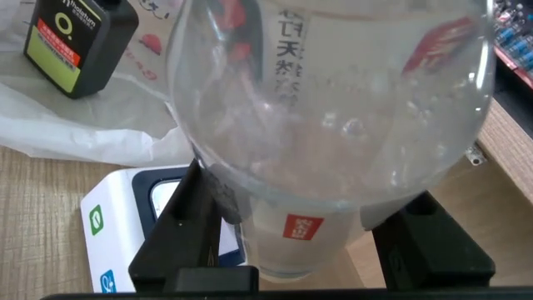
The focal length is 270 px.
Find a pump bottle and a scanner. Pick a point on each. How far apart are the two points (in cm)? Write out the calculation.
Pump bottle: at (79, 42), depth ≈ 21.8 cm
Scanner: at (143, 193), depth ≈ 18.1 cm
Gap across the image ≈ 13.4 cm
Depth gap = 21.8 − 18.1 = 3.7 cm
Total distance = √(gap across the image² + depth gap²) = √(13.4² + 3.7²) = 13.9 cm
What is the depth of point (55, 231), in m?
0.183
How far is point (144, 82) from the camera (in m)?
0.326
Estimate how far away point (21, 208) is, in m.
0.177
